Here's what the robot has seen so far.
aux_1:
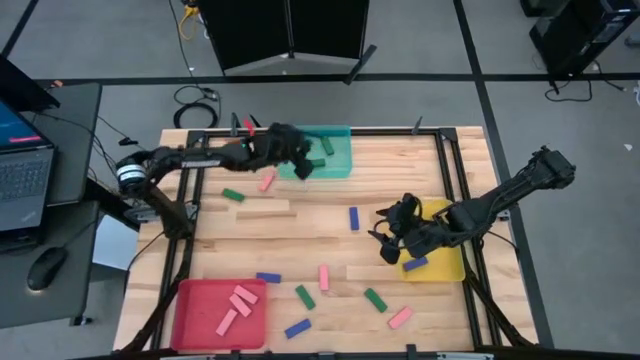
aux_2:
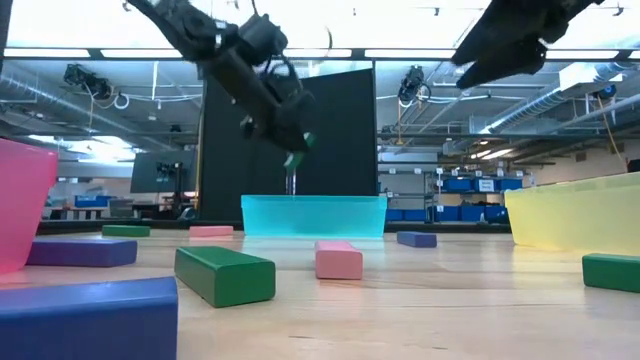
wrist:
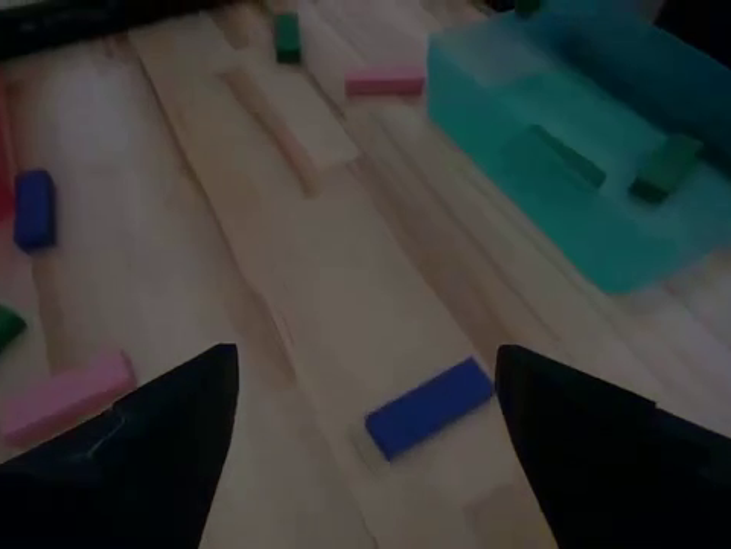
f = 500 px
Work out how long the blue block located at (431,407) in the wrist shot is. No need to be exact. approximately 3 inches
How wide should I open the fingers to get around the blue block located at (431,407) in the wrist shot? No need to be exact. approximately 1 inch
